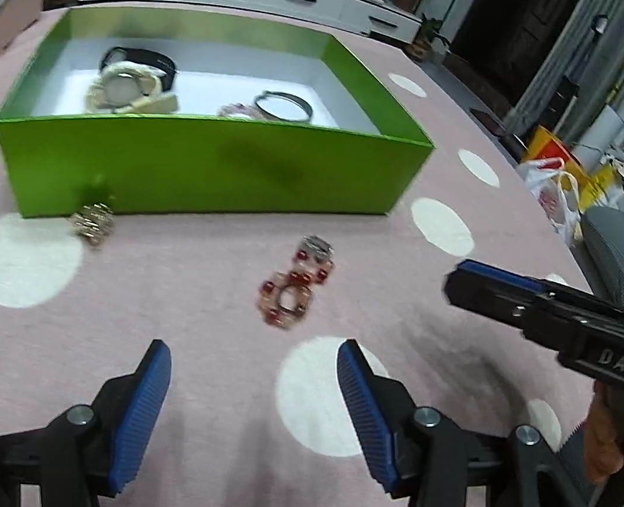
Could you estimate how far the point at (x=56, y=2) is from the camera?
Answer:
112.6 cm
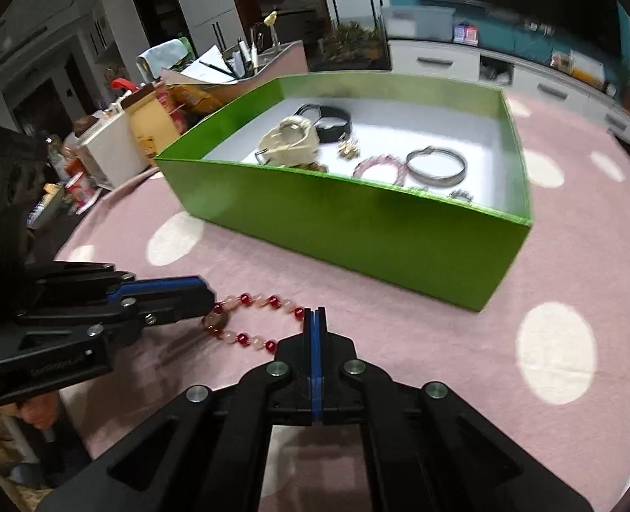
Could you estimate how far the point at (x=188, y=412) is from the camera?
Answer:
5.7 cm
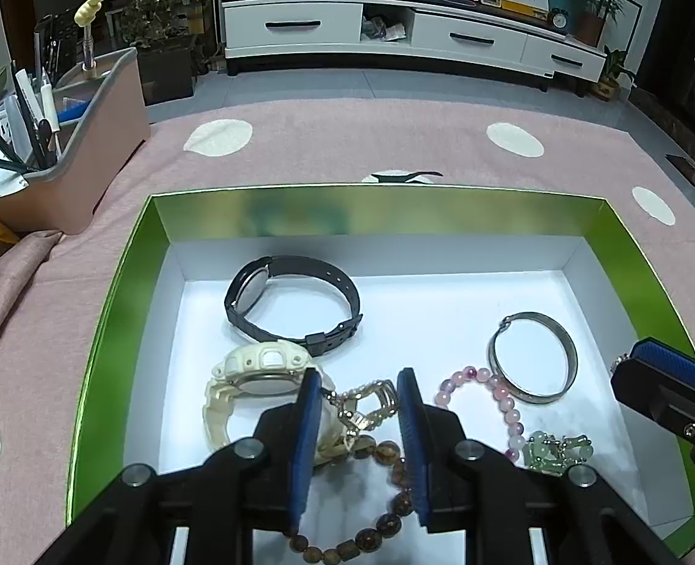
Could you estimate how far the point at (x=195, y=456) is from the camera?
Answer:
16.1 cm
